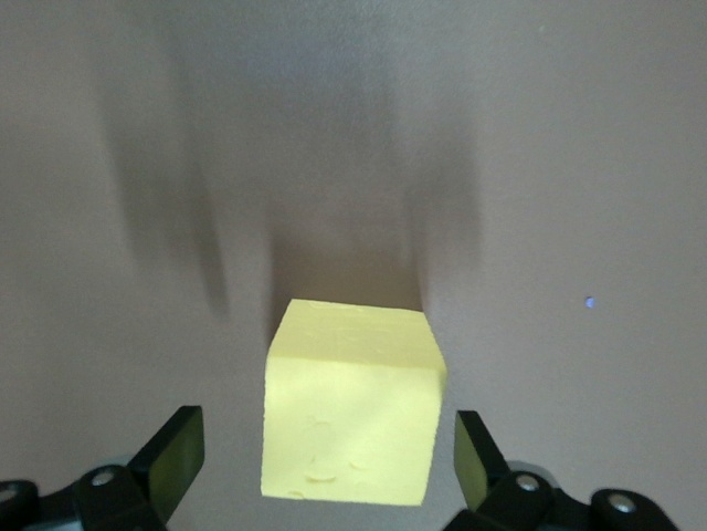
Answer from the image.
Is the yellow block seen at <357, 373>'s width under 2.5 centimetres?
no
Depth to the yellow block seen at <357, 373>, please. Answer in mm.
approximately 147 millimetres
